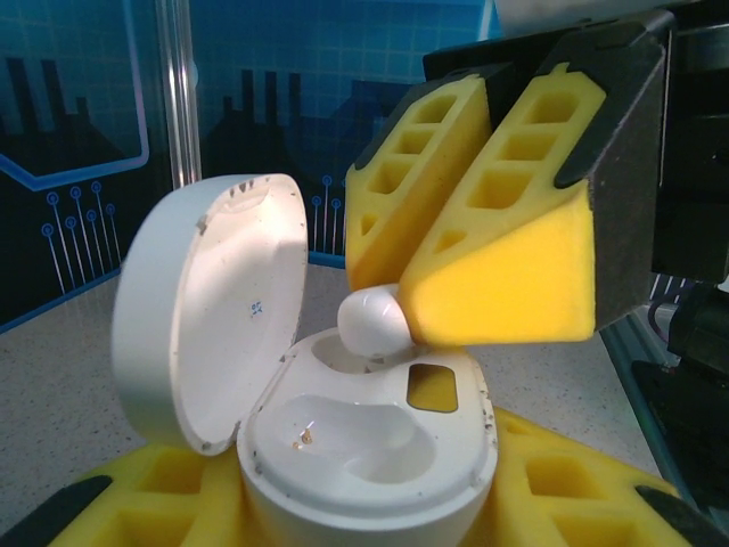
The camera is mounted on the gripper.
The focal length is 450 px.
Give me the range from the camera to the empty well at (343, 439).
Approx. 65 mm.
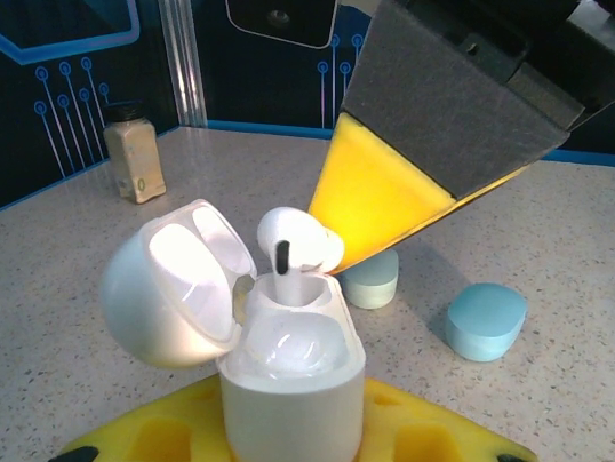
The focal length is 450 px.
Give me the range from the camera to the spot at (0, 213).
Approx. 490 mm.
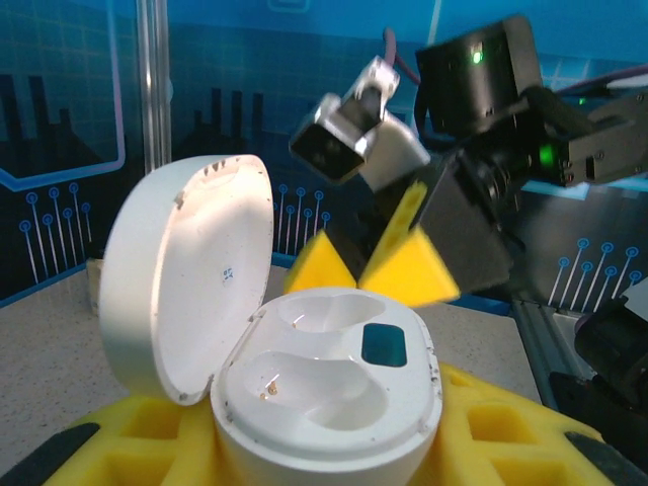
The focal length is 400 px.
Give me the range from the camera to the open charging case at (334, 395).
Approx. 64 mm.
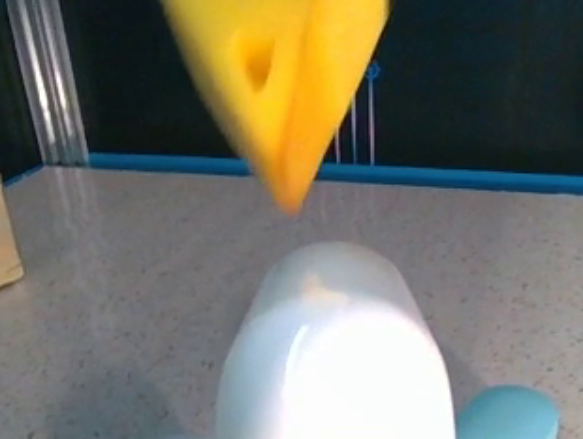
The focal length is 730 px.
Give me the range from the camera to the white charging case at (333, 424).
Approx. 56 mm.
